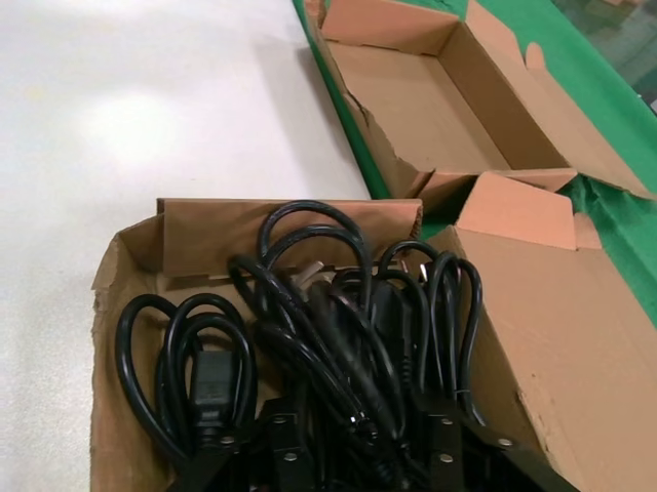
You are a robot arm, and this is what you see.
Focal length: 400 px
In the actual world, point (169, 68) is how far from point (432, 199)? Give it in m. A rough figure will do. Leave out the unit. 0.26
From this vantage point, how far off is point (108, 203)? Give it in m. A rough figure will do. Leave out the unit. 0.27
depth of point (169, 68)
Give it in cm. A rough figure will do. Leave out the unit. 35
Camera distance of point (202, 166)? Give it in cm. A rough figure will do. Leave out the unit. 31
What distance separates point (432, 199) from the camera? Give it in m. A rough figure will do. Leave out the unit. 0.33
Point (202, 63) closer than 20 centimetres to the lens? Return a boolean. false
